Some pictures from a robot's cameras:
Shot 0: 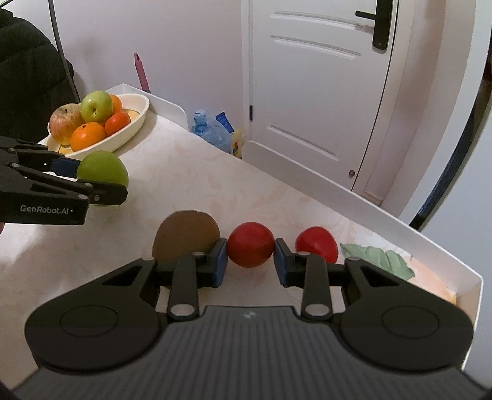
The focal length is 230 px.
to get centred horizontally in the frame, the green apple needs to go right.
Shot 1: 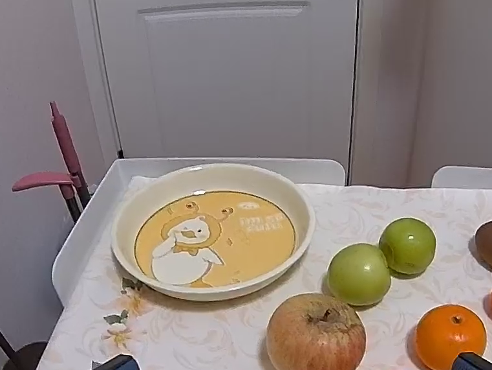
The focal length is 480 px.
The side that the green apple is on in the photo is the right.
